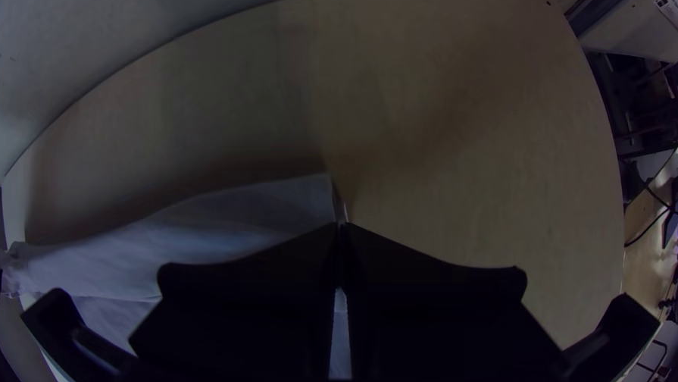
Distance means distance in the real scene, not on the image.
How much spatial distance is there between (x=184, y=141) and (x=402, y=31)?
0.616 ft

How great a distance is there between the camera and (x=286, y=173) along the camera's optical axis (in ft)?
0.56

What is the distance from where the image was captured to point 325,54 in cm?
16.9

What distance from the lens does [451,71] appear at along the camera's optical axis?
16.6 centimetres

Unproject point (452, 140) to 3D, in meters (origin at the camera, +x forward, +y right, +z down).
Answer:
(0.166, 0.079, -0.033)

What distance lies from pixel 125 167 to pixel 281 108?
15.4 centimetres

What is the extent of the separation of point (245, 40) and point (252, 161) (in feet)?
0.33

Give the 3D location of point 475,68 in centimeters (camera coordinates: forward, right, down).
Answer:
(16.5, 10.6, -9.2)

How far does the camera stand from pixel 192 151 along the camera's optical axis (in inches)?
6.71

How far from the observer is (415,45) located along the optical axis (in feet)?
0.55

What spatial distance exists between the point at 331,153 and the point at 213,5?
0.575ft

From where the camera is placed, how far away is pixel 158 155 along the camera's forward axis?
0.17 m

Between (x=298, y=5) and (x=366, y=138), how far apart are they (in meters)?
0.13

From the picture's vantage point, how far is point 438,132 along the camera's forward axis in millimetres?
166

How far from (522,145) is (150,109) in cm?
30.8

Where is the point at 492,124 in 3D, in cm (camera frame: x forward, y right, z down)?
(16.4, 11.4, -4.6)

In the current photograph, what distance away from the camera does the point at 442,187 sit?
166 millimetres

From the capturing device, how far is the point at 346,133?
0.17 metres
